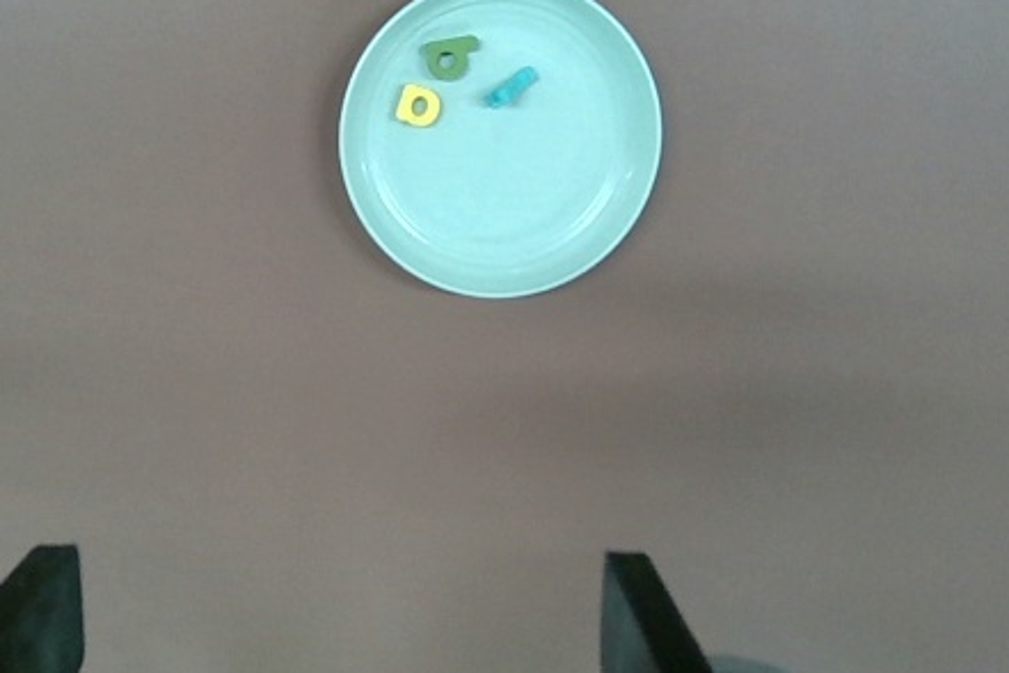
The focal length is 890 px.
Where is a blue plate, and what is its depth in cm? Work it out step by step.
Pixel: (506, 200)
Edges: (339, 136), (660, 136)
Size in the image = 660 − 339 = 321 px
True size ≈ 19.6 cm
Depth = focal length × true size / size in the image = 890 × 19.6 / 321 = 54.3 cm
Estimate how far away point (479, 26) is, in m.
0.543
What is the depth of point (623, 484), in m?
0.625
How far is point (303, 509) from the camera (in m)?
0.625
